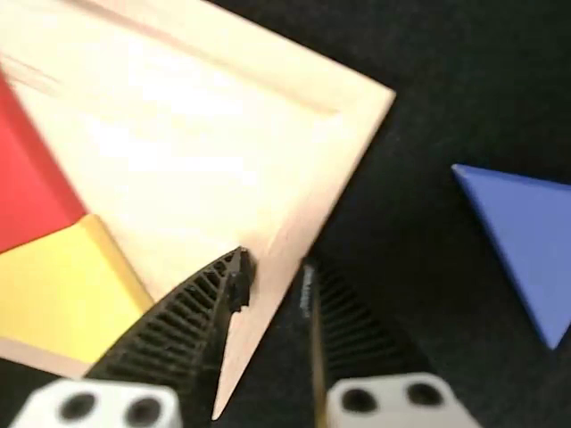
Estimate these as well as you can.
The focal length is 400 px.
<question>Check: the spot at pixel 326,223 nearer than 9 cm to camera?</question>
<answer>no</answer>
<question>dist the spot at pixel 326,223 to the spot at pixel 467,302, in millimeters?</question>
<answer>54 mm</answer>
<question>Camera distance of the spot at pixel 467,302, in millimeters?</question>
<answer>131 mm</answer>
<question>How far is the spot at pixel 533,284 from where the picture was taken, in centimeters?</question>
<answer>11.9 cm</answer>
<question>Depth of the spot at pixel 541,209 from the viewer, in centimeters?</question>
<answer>11.1 cm</answer>
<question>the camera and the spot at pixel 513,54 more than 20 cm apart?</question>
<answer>no</answer>
